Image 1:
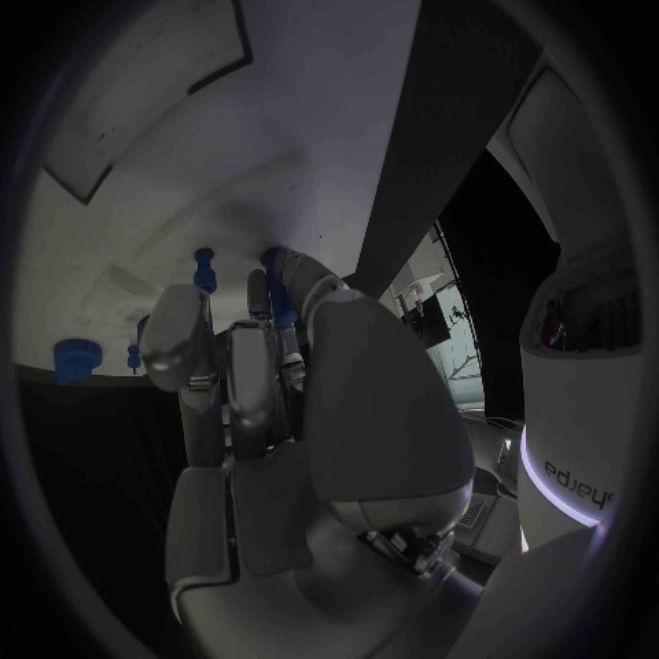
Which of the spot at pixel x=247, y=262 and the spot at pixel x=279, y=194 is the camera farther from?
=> the spot at pixel x=247, y=262
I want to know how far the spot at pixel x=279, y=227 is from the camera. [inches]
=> 4.2 inches
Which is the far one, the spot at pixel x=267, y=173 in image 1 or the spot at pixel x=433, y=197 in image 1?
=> the spot at pixel x=433, y=197 in image 1
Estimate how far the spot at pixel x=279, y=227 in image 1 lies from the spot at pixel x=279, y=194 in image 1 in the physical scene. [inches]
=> 0.9 inches
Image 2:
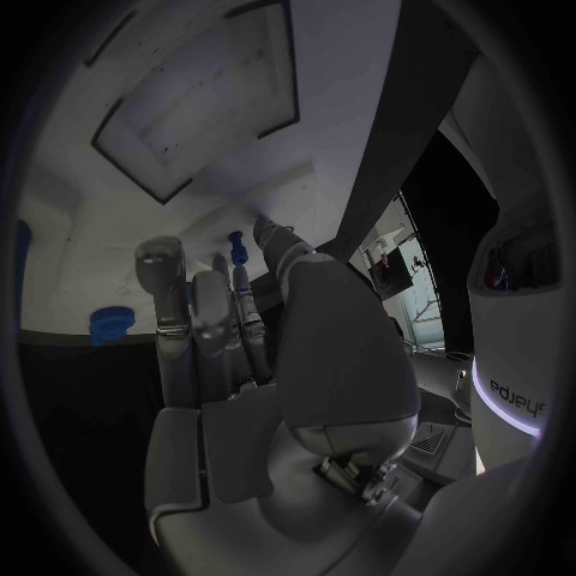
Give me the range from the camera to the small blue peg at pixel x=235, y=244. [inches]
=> 4.8 inches
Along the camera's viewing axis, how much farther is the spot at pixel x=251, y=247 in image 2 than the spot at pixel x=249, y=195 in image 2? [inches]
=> 2.5 inches
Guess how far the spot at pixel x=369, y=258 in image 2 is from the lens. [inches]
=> 61.5 inches
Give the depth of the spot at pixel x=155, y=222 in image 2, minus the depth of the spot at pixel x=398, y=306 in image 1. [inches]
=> -63.3 inches
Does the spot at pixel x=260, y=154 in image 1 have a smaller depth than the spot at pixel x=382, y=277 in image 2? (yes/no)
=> yes
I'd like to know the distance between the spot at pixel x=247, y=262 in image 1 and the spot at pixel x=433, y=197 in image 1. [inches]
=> 6.7 inches
